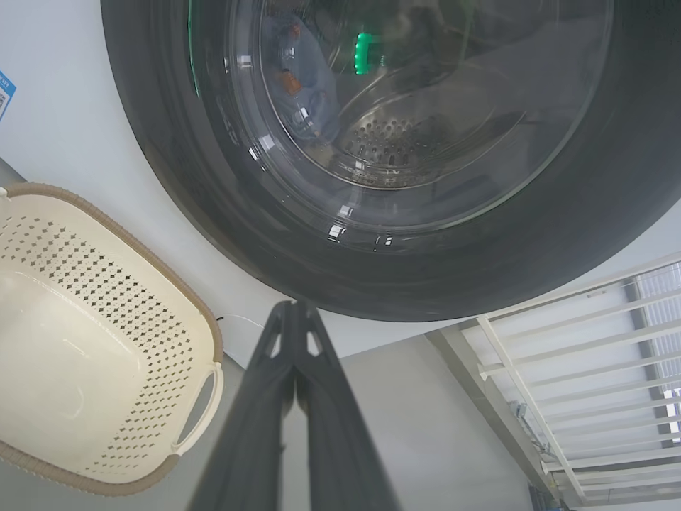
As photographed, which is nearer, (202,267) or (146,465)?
(146,465)

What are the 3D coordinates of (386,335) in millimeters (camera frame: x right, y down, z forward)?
(58, 103, 461)

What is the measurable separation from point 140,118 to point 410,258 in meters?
0.274

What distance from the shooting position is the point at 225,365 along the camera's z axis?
1.795ft

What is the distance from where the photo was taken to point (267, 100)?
33.0 centimetres

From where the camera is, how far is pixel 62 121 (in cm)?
31.8

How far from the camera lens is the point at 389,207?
360 millimetres

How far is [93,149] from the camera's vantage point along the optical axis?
0.336 m

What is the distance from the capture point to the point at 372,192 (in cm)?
36.5

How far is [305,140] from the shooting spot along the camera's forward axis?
36.7 cm

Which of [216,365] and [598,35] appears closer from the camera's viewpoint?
[598,35]

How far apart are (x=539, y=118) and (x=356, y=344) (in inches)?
12.87

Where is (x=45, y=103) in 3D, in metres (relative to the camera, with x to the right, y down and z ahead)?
(-0.294, -0.152, 0.308)

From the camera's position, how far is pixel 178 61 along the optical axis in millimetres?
255

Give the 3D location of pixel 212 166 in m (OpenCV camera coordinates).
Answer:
(-0.115, -0.080, 0.302)

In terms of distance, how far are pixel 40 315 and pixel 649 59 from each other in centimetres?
59.1

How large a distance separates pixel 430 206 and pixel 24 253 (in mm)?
434

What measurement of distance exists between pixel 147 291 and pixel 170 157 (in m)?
0.174

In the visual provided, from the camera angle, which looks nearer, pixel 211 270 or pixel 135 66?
pixel 135 66

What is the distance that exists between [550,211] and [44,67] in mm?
469

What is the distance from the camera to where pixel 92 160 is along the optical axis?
1.129 feet
